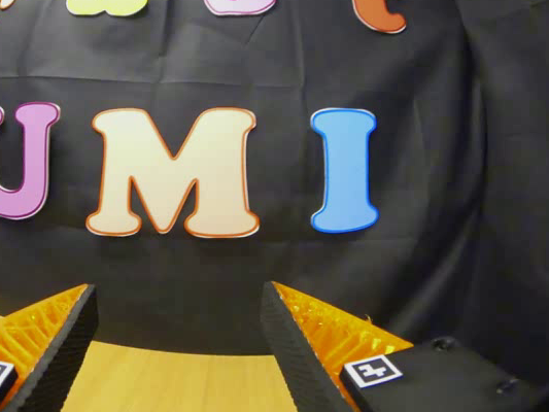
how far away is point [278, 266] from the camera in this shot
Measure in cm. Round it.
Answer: 76 cm.
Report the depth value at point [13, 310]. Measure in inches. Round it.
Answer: 25 in.
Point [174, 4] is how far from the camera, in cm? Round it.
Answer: 72 cm.
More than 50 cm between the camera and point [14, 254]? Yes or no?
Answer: Yes.
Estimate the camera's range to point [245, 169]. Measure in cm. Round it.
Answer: 74 cm.
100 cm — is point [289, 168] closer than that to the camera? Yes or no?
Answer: Yes.
